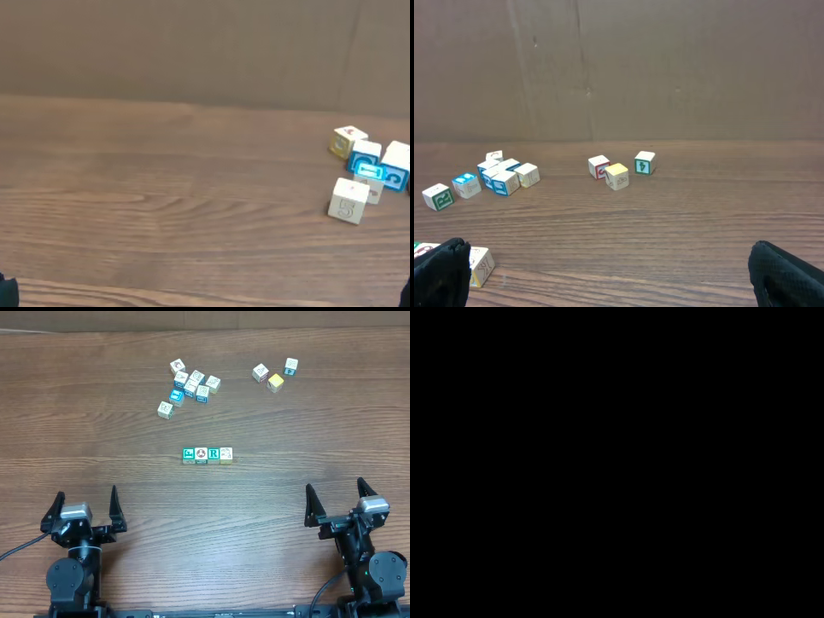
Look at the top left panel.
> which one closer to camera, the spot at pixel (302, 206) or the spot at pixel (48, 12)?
The spot at pixel (302, 206).
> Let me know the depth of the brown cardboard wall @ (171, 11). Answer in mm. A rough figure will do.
Looks like 564 millimeters.
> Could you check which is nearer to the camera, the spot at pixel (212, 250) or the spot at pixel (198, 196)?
Looks like the spot at pixel (212, 250).
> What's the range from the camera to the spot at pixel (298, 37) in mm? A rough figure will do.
It's about 565 millimeters away.
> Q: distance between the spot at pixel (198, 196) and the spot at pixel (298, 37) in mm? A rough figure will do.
About 306 millimeters apart.
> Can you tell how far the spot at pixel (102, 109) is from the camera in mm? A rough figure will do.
Estimated at 583 millimeters.
